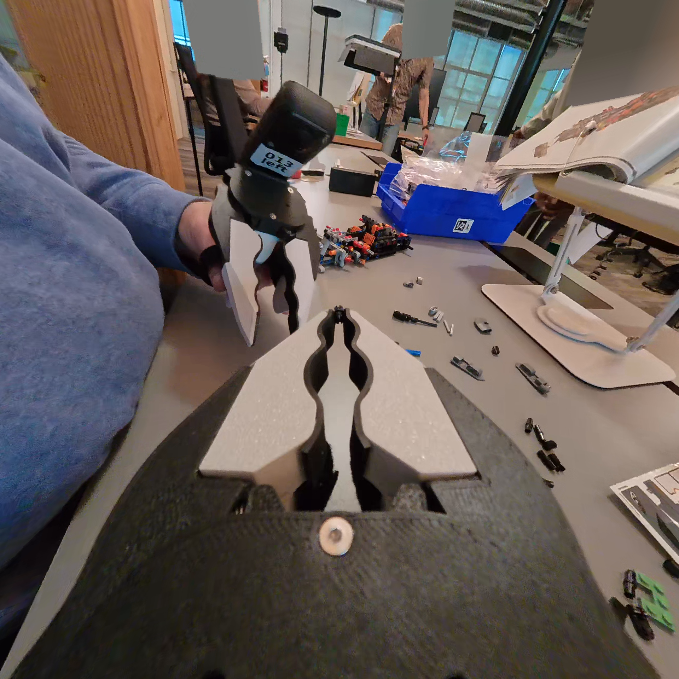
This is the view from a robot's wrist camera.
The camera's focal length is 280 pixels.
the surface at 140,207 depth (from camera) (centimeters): 28.2
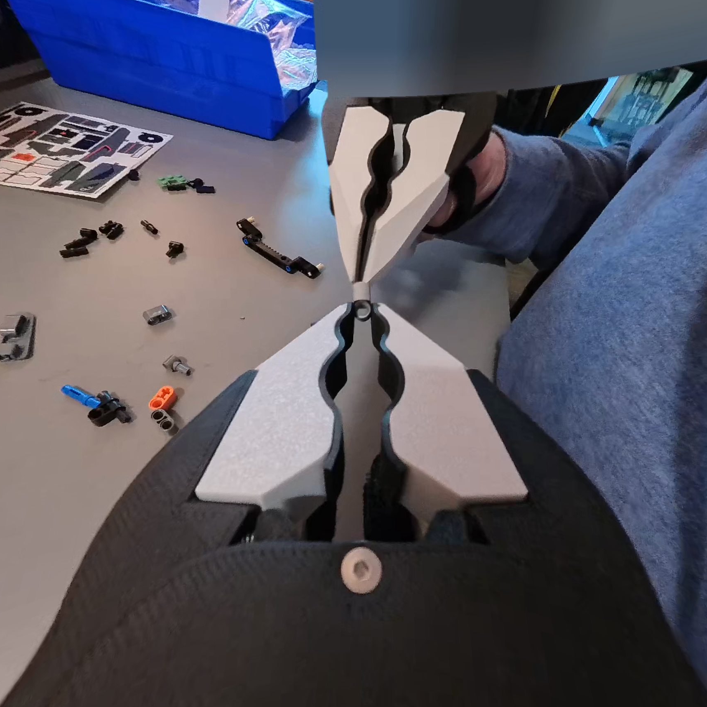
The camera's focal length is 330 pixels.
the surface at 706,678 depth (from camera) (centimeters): 9.2
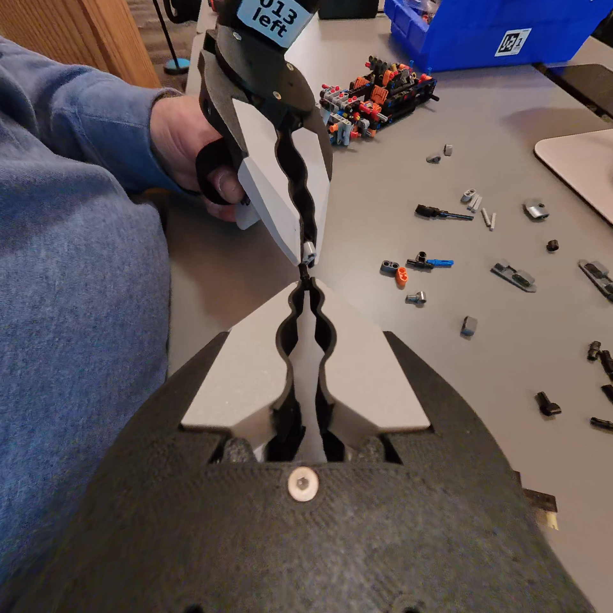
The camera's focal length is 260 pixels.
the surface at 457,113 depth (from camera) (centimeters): 36.9
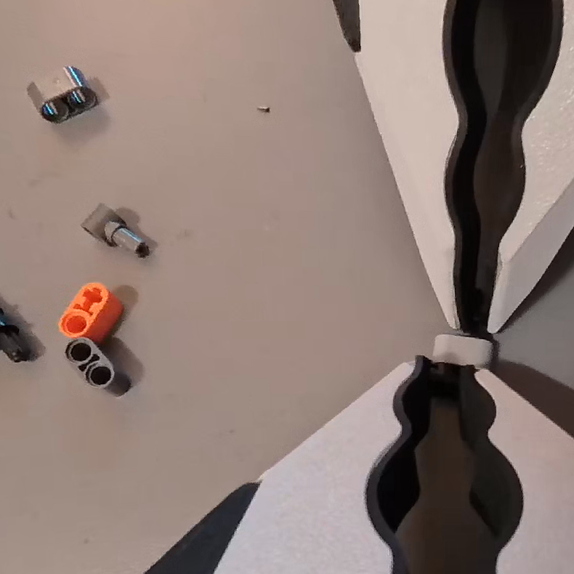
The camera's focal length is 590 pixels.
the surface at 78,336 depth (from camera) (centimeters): 16.4
